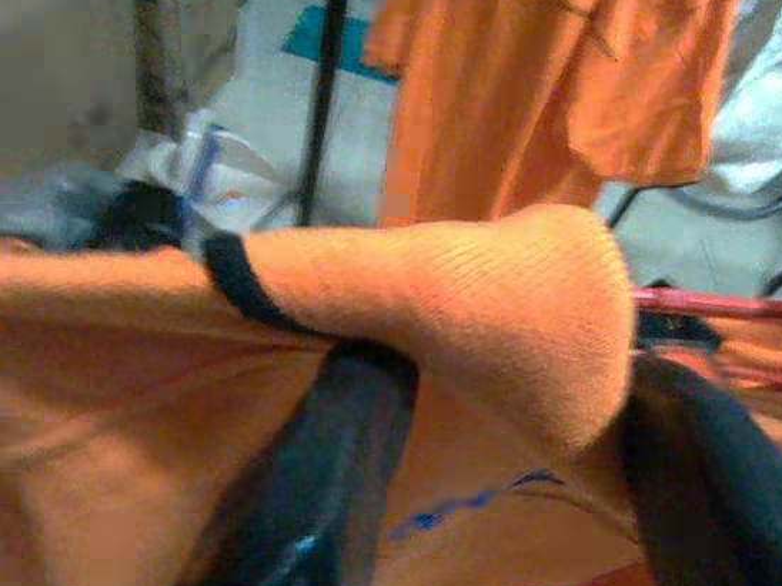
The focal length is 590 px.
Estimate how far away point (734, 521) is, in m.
0.061
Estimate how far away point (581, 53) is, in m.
0.693
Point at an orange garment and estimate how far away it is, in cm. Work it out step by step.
Pixel: (551, 83)
Edge pixels: (398, 94), (718, 94)
Size in the image = 718 − 398 = 320 px
Actual size ≈ 40.6 cm
Depth = focal length × actual size / size in the image = 590 × 40.6 / 320 = 74.9 cm
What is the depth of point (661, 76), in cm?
70.2
